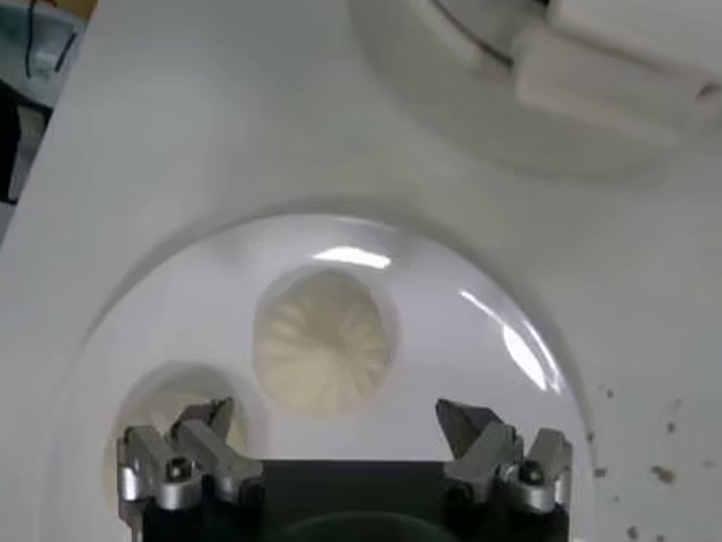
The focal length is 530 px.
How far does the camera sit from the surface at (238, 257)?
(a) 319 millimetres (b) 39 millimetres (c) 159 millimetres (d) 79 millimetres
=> (a)
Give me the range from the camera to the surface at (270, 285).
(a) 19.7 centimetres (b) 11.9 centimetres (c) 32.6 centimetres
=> (c)
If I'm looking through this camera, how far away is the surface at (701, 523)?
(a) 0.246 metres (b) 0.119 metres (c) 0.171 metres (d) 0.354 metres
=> (d)
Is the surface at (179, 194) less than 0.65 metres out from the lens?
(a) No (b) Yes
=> (b)
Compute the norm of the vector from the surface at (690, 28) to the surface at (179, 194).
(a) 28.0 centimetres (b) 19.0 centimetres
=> (a)
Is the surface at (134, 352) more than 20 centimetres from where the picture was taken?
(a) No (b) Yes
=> (b)
